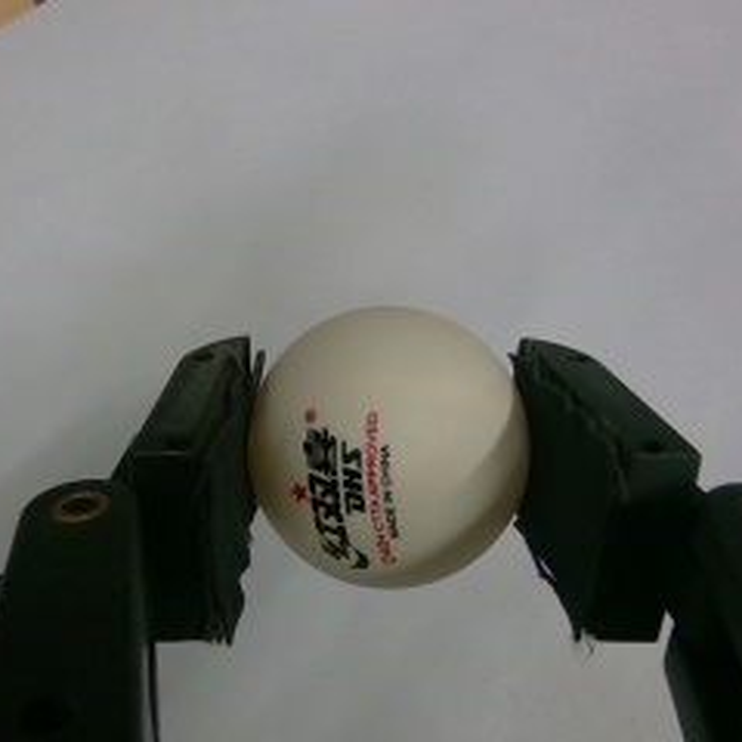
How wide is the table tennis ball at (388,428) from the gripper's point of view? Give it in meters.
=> 0.037 meters.
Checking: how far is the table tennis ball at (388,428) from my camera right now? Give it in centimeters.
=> 8.1 centimeters.
